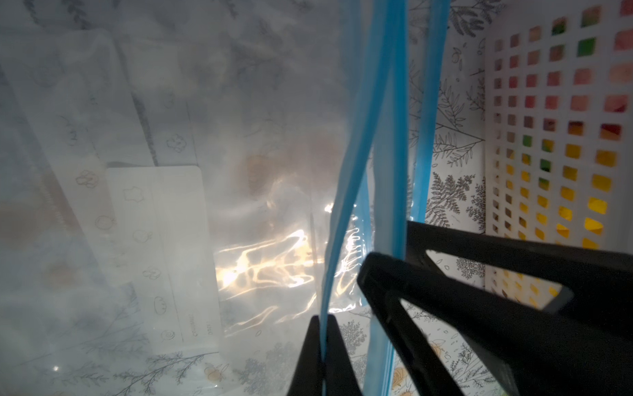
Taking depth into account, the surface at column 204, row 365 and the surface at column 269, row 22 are 246 mm apart.
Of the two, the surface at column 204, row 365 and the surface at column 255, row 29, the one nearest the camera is the surface at column 255, row 29.
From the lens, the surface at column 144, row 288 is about 166 mm away.
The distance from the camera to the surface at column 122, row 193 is 145 mm.
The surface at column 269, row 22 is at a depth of 133 mm.
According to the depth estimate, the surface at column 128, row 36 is 123 mm from the camera.
